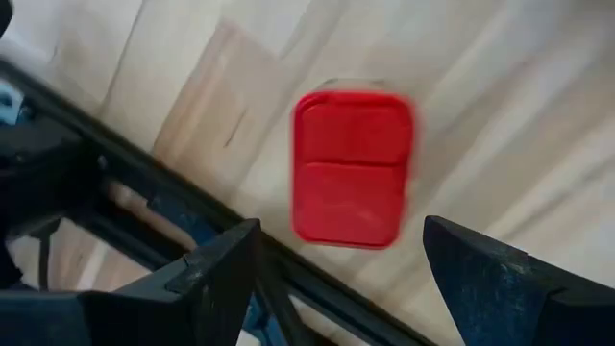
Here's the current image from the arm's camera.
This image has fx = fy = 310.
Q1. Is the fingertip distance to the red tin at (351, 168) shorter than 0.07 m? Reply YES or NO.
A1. YES

